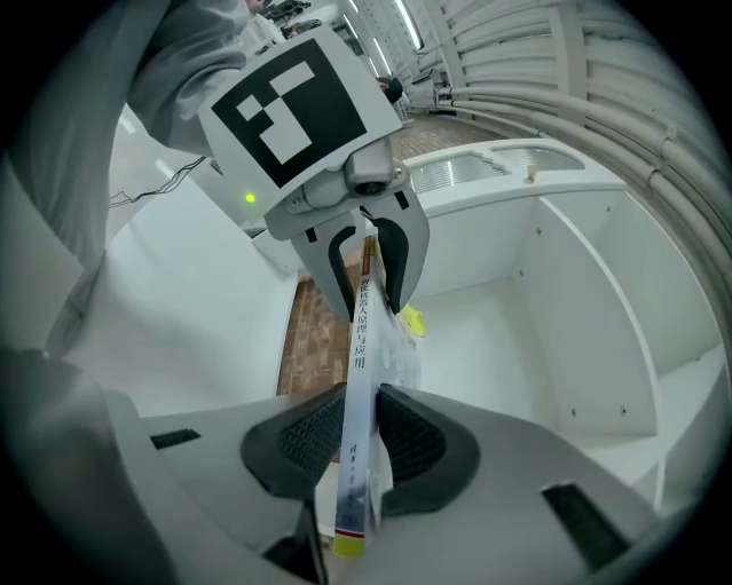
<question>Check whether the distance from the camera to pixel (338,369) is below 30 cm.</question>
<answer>no</answer>
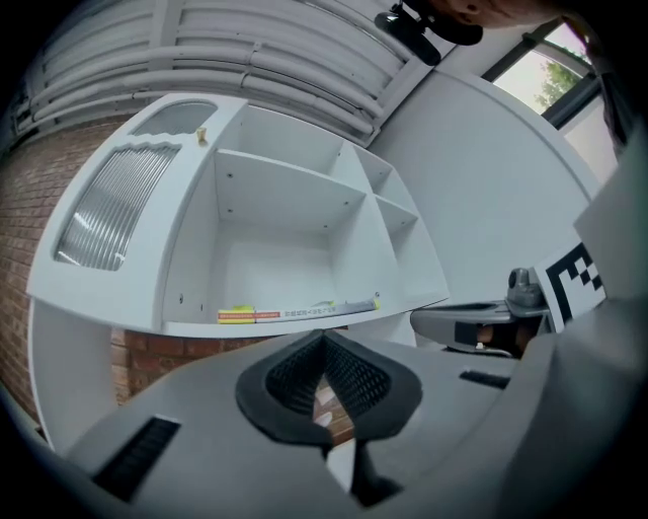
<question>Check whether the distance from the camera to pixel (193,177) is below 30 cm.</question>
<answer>yes</answer>
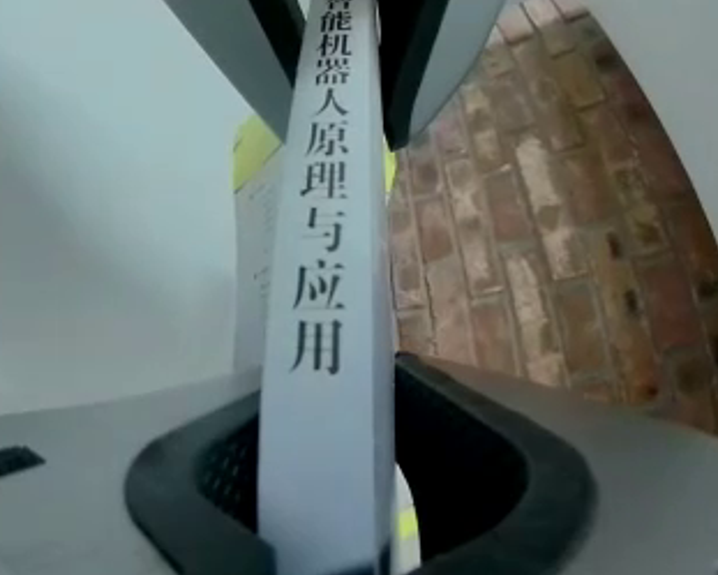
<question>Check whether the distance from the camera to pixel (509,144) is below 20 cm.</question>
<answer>no</answer>
